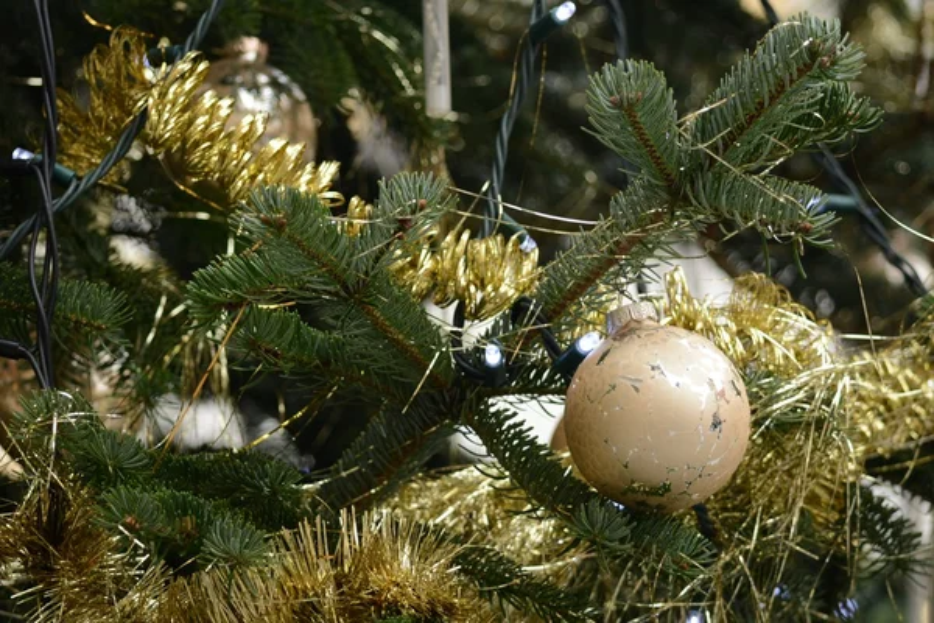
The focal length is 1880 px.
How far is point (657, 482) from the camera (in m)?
0.609
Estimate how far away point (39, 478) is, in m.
0.611
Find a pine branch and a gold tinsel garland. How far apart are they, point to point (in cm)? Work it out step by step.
Pine branch: pixel (584, 499), depth ≈ 64.2 cm
Gold tinsel garland: pixel (274, 164), depth ≈ 69.0 cm
Offset across the image ≈ 16.2 cm
Depth offset = 69.0 − 64.2 = 4.8 cm
Straight-line distance = √(offset across the image² + depth offset²) = √(16.2² + 4.8²) = 16.9 cm
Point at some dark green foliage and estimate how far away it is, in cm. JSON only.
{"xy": [715, 153], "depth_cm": 58.2}
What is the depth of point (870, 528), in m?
0.753
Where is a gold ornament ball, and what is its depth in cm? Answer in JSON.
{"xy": [656, 415], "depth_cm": 60.3}
